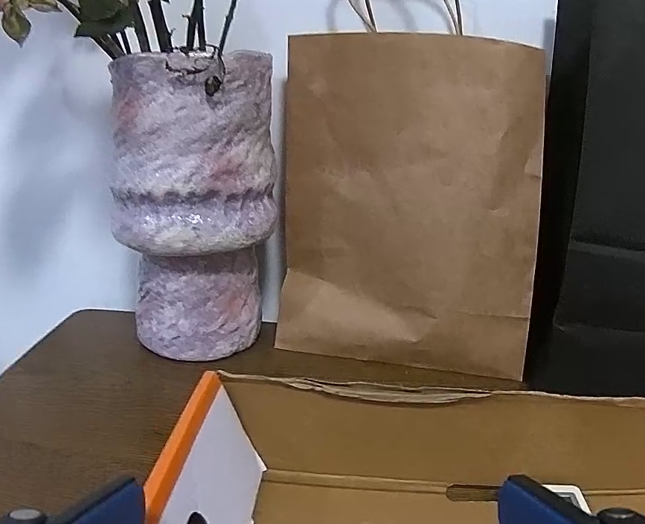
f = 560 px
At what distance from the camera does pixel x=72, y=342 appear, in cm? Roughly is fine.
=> Pixel x=72, y=342 appears at a camera distance of 46 cm.
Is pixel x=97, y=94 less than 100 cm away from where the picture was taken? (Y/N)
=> Y
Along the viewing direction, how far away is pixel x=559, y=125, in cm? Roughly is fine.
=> Looking through the camera, pixel x=559, y=125 is about 39 cm away.
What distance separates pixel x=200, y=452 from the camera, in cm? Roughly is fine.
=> The camera is separated from pixel x=200, y=452 by 23 cm.
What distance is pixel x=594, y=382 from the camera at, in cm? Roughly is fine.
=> The estimated depth of pixel x=594, y=382 from the camera is 39 cm.
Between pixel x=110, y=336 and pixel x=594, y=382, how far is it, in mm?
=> As the crow flies, pixel x=594, y=382 to pixel x=110, y=336 is 413 mm.
